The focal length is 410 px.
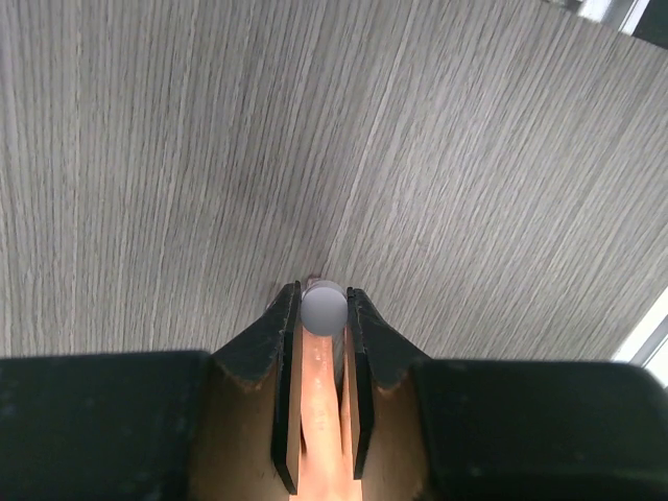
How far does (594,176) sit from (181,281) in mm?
180

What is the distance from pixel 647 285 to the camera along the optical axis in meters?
0.187

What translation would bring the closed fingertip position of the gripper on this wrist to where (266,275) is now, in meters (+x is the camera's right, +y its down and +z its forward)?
(-0.028, -0.007, 0.032)

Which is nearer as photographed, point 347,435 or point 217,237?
point 217,237

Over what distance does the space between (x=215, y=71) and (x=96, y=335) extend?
0.136 meters

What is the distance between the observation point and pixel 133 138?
0.511 ft

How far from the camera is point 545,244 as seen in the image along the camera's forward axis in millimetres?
177

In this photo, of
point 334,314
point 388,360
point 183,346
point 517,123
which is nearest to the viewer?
point 388,360

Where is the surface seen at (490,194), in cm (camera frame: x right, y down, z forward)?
(6.3, -2.3, 16.7)

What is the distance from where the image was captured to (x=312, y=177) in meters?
0.163

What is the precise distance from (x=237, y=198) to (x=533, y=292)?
0.139 meters

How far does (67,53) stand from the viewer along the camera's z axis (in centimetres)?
14.3

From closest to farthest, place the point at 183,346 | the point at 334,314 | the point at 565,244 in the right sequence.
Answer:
the point at 334,314
the point at 565,244
the point at 183,346

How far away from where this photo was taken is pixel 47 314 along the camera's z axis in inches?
7.43

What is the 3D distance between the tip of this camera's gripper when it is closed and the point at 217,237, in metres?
0.058

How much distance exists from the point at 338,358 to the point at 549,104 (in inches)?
5.46

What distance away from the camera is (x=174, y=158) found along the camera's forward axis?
159mm

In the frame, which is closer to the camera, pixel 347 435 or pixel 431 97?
pixel 431 97

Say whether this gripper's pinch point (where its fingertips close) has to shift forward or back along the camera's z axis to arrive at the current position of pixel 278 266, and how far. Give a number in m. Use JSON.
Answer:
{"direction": "forward", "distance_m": 0.031}

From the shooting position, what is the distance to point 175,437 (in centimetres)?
3.2

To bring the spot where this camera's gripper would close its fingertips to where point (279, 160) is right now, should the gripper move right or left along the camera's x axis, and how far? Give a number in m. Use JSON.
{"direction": "left", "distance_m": 0.019}

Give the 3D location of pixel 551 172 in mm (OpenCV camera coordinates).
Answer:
(87, -31, 163)

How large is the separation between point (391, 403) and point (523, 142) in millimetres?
144

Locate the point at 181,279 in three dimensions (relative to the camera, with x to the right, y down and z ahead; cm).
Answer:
(-6.9, 1.3, 18.2)

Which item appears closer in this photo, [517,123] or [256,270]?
[517,123]

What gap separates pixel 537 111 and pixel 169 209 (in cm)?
15.0

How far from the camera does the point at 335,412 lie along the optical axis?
0.190 m
